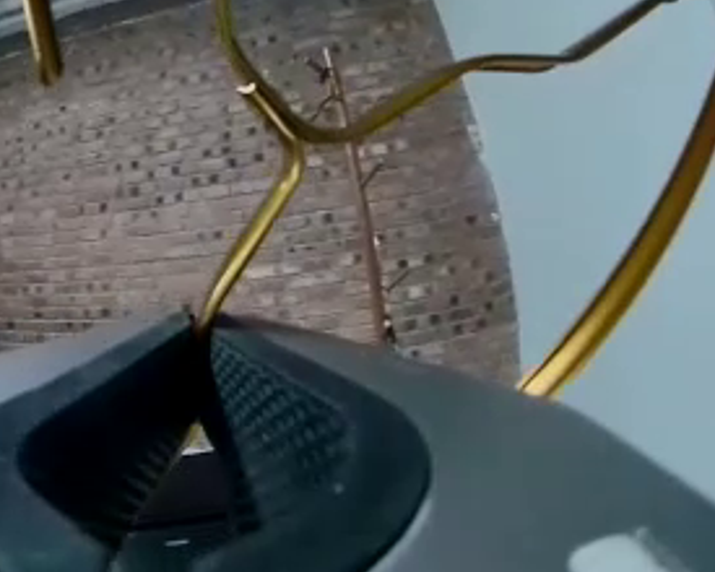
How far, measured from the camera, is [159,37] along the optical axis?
1.359m

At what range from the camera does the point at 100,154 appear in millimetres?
1383

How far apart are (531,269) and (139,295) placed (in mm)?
1506

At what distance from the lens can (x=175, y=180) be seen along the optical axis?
1.456 metres

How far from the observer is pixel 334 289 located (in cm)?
160.6

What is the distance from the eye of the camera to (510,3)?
1099 mm

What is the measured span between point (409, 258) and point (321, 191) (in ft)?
1.413

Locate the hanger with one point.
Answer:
[287,167]

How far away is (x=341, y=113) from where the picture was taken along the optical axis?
101.4cm

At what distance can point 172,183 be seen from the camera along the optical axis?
4.774ft

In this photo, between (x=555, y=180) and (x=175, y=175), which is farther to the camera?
(x=175, y=175)

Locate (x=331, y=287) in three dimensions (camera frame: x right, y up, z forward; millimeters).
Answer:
(-98, -6, 1603)

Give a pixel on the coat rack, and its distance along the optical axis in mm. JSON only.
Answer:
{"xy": [367, 232], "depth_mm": 1047}

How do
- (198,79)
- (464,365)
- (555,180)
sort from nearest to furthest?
(555,180) → (198,79) → (464,365)

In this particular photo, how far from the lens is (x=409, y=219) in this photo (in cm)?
161.5

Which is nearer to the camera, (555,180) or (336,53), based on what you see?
(555,180)

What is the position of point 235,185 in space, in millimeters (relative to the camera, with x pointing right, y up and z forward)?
(-472, 383, 1498)

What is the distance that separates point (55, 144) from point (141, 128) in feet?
1.487

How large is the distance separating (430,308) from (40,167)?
1.803 m
